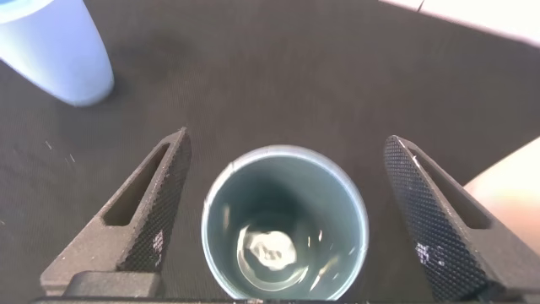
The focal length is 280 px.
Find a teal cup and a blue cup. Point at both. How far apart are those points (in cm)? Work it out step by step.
Teal cup: at (285, 223), depth: about 21.2 cm
Blue cup: at (55, 46), depth: about 19.7 cm
Offset in the image plane: about 21.4 cm
Depth offset = 21.2 - 19.7 = 1.5 cm
Total distance = sqrt(offset in the image plane^2 + depth offset^2) = sqrt(21.4^2 + 1.5^2) = 21.5 cm
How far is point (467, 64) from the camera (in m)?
0.310
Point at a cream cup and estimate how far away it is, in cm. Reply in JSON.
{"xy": [511, 182], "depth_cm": 15.1}
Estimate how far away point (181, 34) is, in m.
0.306
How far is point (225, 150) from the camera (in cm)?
24.3
